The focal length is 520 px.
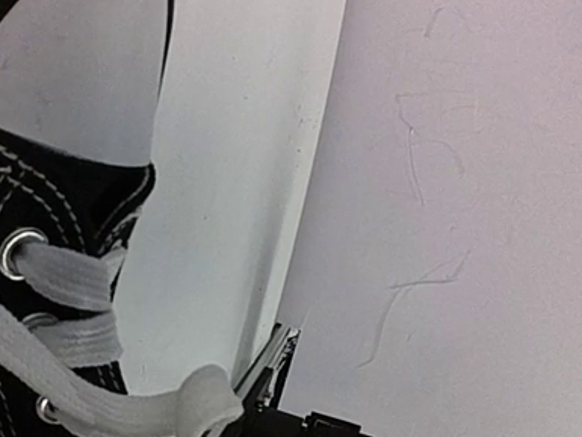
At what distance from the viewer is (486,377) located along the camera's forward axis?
0.662m

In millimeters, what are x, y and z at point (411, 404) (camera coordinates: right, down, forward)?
(179, 259, 690)

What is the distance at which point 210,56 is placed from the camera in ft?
0.773

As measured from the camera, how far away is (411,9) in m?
0.617

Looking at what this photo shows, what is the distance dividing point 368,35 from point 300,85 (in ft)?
0.770

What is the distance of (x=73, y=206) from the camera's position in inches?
3.34

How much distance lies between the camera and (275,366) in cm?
67.9

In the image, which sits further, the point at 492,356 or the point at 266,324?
the point at 492,356

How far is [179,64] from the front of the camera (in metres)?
0.205

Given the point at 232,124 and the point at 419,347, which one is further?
the point at 419,347

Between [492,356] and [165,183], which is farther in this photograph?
[492,356]

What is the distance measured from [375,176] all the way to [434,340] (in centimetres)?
23.4

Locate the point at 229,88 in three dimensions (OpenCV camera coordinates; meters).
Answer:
(-0.032, -0.071, 0.273)

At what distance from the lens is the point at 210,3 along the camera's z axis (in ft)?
0.718

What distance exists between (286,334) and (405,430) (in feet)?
0.749

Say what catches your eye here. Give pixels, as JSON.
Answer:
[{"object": "white lace", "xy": [185, 416]}]

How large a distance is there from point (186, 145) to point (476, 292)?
20.61 inches

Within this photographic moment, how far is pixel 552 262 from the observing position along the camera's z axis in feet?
2.049
